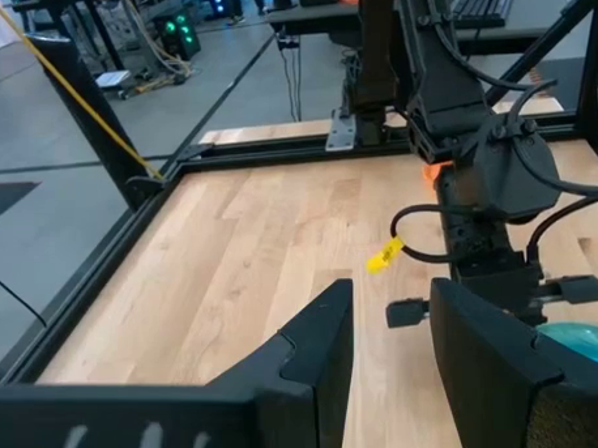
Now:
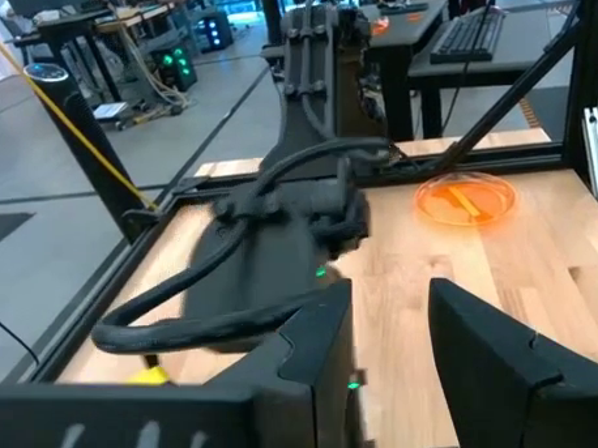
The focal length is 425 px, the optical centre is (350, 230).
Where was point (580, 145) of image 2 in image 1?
[594, 115]
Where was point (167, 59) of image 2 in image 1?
[170, 26]
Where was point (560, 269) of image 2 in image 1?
[570, 240]
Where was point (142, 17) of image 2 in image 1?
out of view
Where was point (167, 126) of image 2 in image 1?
[171, 95]
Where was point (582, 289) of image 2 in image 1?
[591, 260]
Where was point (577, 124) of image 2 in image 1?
[593, 93]
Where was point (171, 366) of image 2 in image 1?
[177, 331]
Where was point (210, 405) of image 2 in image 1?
on the gripper
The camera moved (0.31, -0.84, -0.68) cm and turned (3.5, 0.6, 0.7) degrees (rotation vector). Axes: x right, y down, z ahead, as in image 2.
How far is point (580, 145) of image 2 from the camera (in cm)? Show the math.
Match in image 1: (594, 115)
Lens distortion: small
Without the rotation = (594, 115) rotated by (-3.5, -0.6, -0.7) degrees = (583, 140)
Shift in y = 140 - 145 = -5 px, too small to triangulate
Depth by eye: about 70.2 cm
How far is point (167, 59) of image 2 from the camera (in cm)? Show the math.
Match in image 1: (170, 26)
Lens distortion: small
Without the rotation = (170, 26) rotated by (-3.5, -0.6, -0.7) degrees = (167, 58)
Shift in y = 58 - 59 = -1 px, too small to triangulate
Depth by eye: about 473.2 cm
